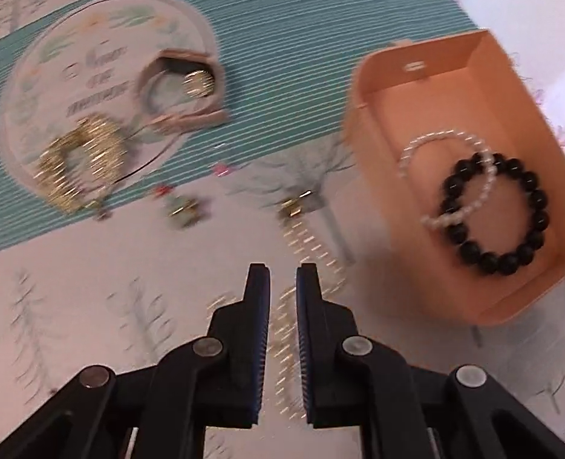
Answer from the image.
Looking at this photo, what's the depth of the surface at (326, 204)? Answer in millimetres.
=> 232 mm
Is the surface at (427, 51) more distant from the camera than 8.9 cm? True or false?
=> true
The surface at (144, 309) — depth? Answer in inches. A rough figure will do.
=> 8 in
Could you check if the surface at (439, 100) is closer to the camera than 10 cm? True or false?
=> false
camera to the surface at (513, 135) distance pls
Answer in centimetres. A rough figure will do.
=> 24 cm
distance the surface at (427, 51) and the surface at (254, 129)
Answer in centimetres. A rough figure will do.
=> 13 cm
